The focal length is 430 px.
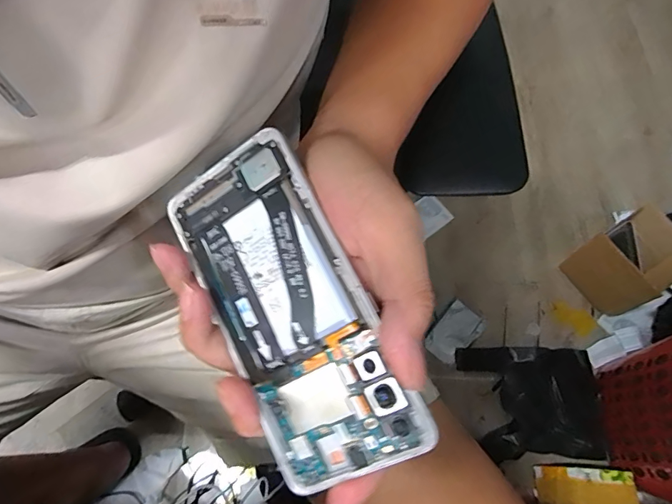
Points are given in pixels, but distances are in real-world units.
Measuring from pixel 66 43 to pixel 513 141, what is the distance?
0.931 feet

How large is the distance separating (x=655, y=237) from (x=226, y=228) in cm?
93.4

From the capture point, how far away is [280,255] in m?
0.19

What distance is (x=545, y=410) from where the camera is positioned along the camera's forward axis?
0.79 m

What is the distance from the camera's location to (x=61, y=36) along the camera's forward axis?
0.554ft

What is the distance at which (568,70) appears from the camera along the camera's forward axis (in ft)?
3.90

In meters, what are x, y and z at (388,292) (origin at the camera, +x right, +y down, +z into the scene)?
(0.021, 0.016, 0.173)

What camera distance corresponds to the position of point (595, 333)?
2.946ft

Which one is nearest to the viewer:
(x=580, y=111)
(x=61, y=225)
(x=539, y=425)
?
(x=61, y=225)

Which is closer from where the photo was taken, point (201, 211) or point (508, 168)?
point (201, 211)

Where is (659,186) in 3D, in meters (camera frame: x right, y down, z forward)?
(0.763, -0.154, 1.036)

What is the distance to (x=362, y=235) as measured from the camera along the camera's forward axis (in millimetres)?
178

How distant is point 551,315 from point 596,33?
869 millimetres

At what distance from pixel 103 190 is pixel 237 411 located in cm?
13.4

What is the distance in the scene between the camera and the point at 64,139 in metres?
0.22

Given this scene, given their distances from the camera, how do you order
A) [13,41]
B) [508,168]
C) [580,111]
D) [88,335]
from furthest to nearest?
1. [580,111]
2. [88,335]
3. [508,168]
4. [13,41]

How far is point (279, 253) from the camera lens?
0.634ft

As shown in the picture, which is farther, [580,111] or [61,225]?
[580,111]

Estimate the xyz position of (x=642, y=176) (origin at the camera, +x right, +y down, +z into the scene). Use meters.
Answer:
(0.731, -0.180, 1.047)

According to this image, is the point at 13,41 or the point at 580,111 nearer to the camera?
the point at 13,41

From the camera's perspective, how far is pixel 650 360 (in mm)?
692

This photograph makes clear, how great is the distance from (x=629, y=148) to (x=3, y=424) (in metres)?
1.34

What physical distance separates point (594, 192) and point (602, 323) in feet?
1.04
